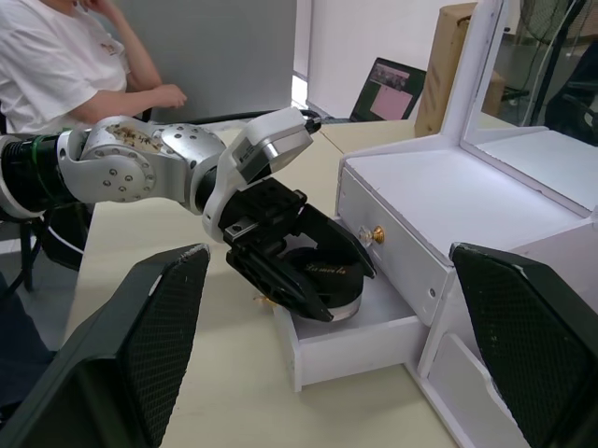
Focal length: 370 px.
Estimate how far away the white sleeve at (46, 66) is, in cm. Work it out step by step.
Real size ≈ 15.2 cm
Edge pixels: (19, 88), (67, 51)
Size in the image = √((67 − 19)² + (88 − 51)²) = 61 px
Depth = focal length × real size / size in the image = 370 × 15.2 / 61 = 92.2 cm
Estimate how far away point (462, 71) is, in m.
0.334
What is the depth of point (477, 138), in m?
0.357
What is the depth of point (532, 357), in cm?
7.0
